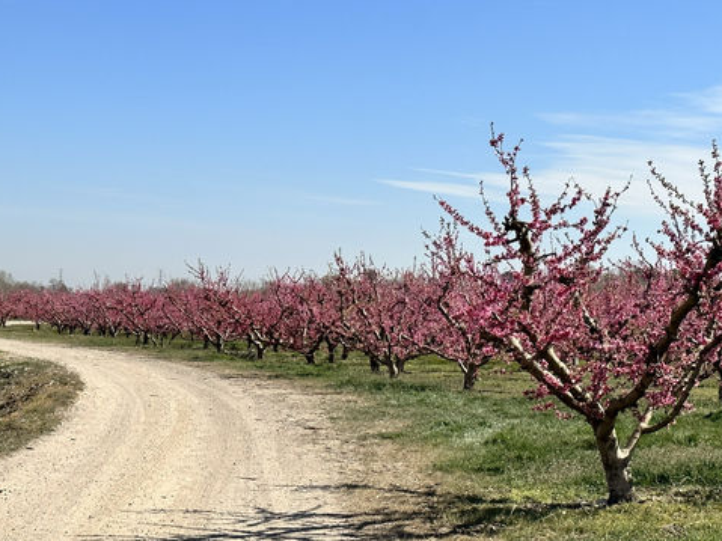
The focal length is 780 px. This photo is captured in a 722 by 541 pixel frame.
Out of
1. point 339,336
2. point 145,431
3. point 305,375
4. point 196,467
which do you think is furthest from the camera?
point 339,336

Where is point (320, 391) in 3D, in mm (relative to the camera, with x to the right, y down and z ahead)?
(-1486, 4423, 28728)

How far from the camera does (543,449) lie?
16.5 meters

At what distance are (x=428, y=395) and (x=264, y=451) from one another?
9.61m

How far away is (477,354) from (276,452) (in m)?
12.3

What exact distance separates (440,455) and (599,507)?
541cm

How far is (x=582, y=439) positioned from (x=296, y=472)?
653 centimetres

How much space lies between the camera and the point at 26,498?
44.5 feet

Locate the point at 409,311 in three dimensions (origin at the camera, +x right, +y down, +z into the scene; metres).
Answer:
(2.31, 1.95, 37.25)

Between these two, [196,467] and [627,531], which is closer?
[627,531]

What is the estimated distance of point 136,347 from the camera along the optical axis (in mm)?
55759

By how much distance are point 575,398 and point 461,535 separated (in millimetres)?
2610

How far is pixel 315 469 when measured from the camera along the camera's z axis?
622 inches

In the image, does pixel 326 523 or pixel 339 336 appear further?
pixel 339 336

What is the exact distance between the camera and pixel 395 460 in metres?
16.5

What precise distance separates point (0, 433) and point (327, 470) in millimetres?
9632

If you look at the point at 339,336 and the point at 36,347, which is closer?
the point at 339,336

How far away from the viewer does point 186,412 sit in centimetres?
2355

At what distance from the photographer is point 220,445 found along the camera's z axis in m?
18.3

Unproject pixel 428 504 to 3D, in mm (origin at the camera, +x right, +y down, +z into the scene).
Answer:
(1129, 3882, 12952)

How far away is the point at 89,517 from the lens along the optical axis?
12.3m

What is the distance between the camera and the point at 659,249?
33.4 ft

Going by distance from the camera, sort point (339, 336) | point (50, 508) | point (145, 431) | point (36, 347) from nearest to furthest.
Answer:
point (50, 508) → point (145, 431) → point (339, 336) → point (36, 347)
